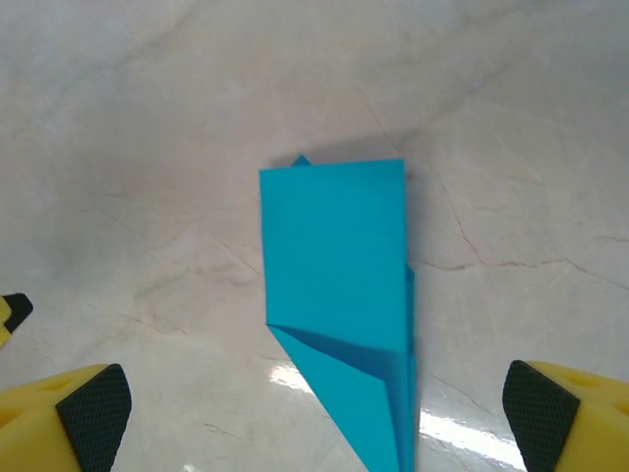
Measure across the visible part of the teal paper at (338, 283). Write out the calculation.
Real size ≈ 15.3 cm
Opposite edges: (334, 164), (345, 437)
Apparent size = √((345 - 334)² + (437 - 164)²) = 273 px
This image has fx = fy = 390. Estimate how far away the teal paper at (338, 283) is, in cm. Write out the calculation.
Depth = focal length × real size / apparent size = 390 × 15.3 / 273 = 21.9 cm
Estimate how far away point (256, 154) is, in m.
0.252
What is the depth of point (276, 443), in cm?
25.0
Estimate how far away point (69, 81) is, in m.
0.343
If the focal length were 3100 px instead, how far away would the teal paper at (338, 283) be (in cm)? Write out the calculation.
Depth = focal length × real size / apparent size = 3100 × 15.3 / 273 = 173.7 cm
